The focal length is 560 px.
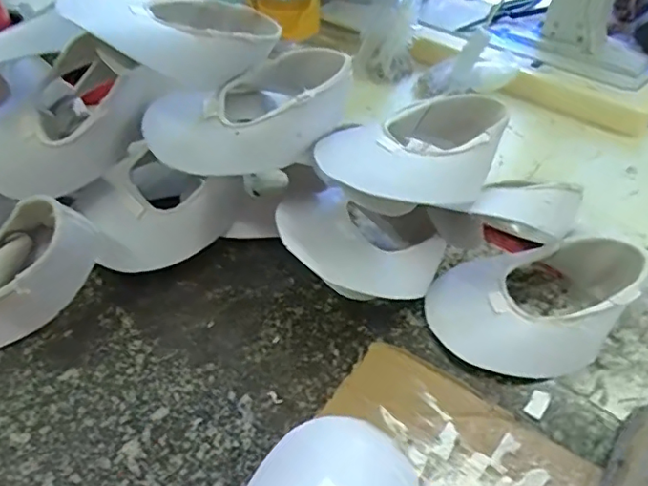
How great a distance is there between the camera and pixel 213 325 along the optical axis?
0.452 metres

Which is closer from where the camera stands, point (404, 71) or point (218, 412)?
point (218, 412)

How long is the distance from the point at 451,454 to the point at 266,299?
190 mm

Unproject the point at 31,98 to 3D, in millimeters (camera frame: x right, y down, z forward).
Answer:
(-262, -129, 496)

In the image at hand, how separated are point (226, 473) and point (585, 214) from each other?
38.8cm

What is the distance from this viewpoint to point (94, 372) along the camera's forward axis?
0.425m

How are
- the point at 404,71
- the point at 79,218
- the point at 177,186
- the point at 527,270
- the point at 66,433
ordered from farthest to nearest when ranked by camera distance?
the point at 404,71, the point at 177,186, the point at 527,270, the point at 79,218, the point at 66,433

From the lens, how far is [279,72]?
1.609 ft

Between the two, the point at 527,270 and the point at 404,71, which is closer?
the point at 527,270

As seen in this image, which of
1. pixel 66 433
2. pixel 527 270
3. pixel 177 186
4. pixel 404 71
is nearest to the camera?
pixel 66 433

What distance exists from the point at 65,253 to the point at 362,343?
24.2 cm

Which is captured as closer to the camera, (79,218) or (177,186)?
(79,218)

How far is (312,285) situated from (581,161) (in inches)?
13.17

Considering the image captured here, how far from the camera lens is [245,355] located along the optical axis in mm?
430

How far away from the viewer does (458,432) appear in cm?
37.2

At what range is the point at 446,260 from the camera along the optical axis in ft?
1.711

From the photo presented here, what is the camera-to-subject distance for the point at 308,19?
724mm

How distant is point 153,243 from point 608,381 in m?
0.384

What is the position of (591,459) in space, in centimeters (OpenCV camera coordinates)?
(17.4, 14.1, 36.4)

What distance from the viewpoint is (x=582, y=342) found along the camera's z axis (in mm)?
414

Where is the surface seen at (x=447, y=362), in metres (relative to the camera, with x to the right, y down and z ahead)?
(0.092, 0.090, 0.420)

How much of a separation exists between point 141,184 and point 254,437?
0.971ft

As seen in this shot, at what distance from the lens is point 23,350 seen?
0.446m
